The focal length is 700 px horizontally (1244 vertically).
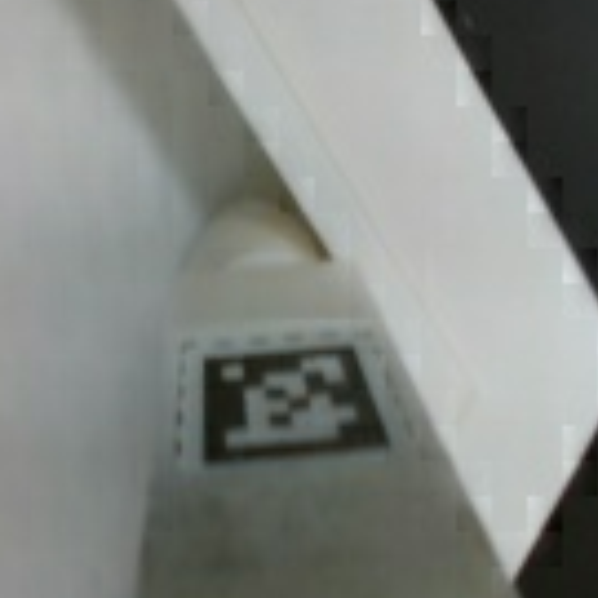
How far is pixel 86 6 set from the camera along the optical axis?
0.132 m

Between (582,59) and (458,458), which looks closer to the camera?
(458,458)

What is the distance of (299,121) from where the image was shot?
0.375 feet

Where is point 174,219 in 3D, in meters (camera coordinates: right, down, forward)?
(-0.025, -0.009, 0.139)

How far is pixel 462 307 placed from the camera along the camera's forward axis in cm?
12.3

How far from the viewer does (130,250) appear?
0.139 m

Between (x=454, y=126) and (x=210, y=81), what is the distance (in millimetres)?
47

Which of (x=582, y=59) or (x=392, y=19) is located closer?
(x=392, y=19)

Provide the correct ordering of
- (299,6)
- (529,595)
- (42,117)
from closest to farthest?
(299,6)
(42,117)
(529,595)

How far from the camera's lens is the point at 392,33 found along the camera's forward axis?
0.379 feet

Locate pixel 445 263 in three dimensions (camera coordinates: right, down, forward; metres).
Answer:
(0.025, -0.003, 0.122)

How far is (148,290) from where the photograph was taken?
0.462 ft

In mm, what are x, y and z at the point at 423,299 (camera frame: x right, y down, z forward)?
(21, 0, 122)

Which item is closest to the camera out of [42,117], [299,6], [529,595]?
[299,6]

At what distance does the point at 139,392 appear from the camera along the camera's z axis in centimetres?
14.4

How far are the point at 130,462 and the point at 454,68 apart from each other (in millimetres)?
78

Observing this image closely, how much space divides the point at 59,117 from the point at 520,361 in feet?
0.293

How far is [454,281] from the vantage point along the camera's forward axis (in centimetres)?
12.3

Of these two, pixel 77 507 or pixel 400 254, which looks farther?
pixel 77 507

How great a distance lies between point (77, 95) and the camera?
0.438 feet

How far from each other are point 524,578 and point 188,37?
103 mm

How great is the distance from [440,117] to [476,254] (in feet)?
0.049
